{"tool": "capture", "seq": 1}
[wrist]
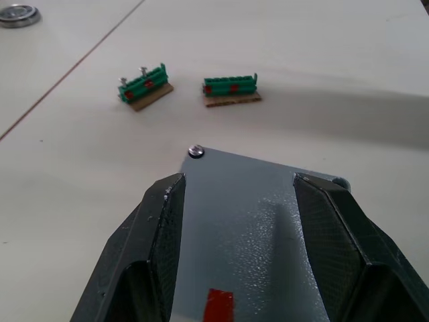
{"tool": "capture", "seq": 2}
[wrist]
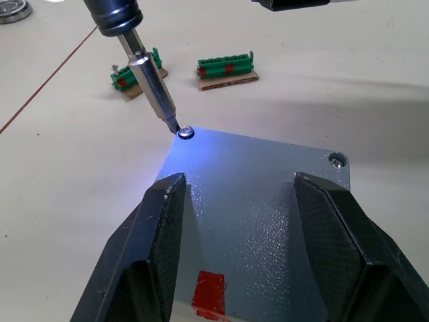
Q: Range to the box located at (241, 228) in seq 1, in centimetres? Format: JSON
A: {"estimate_cm": 9.9}
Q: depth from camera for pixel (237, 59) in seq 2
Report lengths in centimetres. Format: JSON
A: {"estimate_cm": 22.2}
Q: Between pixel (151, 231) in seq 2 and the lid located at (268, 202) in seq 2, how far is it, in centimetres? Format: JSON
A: {"estimate_cm": 5.3}
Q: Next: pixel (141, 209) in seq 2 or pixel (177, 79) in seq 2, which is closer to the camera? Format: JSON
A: {"estimate": "pixel (141, 209) in seq 2"}
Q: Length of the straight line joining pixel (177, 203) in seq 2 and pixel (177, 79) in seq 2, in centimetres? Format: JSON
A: {"estimate_cm": 18.2}
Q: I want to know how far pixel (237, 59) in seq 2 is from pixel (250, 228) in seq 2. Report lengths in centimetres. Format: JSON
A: {"estimate_cm": 16.8}
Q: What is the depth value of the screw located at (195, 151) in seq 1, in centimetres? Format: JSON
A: {"estimate_cm": 12.2}
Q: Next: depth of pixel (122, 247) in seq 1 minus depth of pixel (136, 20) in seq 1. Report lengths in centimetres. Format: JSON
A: {"estimate_cm": -28.2}
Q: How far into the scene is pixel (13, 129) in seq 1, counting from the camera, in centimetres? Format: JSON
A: {"estimate_cm": 21.7}
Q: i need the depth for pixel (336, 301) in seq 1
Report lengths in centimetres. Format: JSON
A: {"estimate_cm": 6.6}
